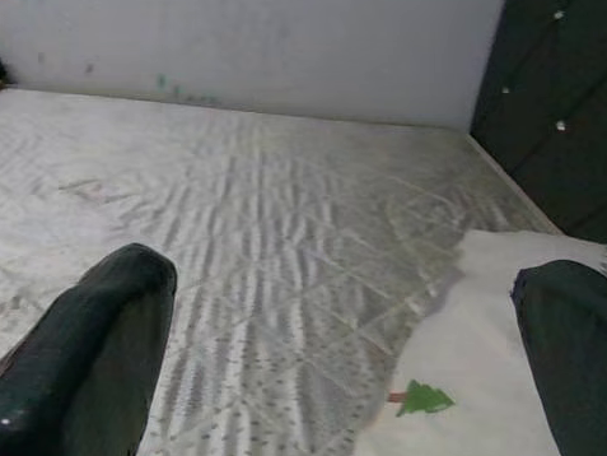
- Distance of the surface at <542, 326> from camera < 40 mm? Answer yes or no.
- No.
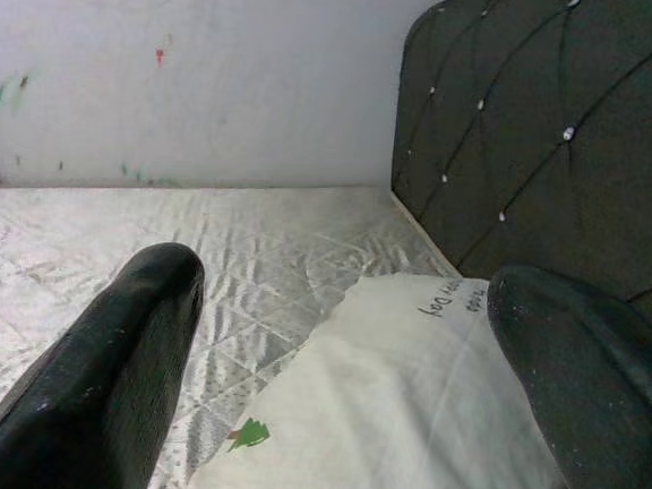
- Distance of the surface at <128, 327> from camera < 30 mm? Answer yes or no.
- No.
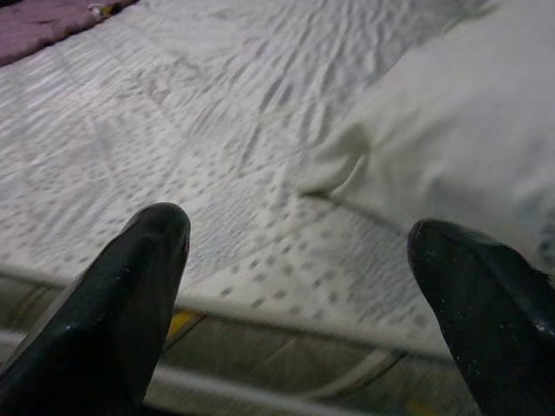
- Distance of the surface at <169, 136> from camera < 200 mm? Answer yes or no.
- No.
